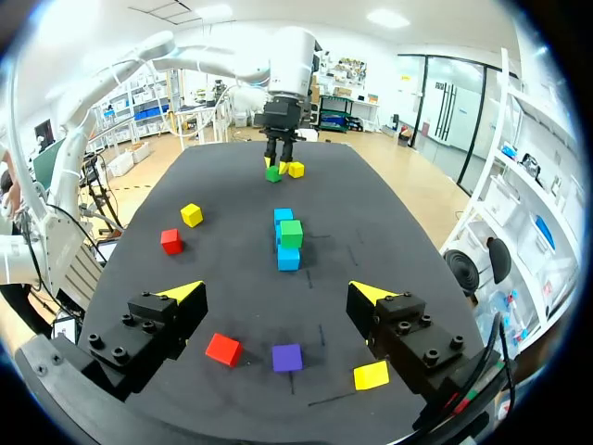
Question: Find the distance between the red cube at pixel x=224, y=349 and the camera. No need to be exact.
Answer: 0.17 metres.

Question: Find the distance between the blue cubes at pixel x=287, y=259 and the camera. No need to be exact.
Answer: 0.27 metres.

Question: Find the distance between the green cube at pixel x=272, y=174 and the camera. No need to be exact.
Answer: 0.49 metres.

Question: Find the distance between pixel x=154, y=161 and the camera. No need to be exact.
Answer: 2.43 metres.

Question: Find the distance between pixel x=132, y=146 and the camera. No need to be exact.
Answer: 2.49 metres.

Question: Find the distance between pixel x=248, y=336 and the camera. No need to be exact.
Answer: 0.21 metres.

